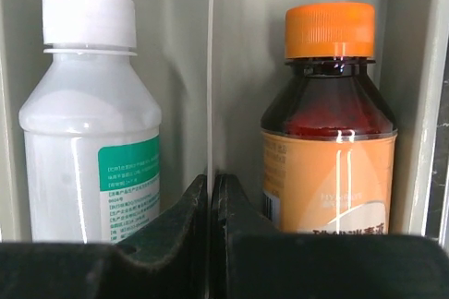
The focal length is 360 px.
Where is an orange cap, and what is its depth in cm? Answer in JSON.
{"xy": [321, 29], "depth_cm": 10.9}
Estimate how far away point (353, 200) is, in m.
0.111
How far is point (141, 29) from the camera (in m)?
0.147
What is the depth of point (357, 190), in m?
0.111
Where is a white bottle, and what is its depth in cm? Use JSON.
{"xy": [90, 119], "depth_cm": 10.8}
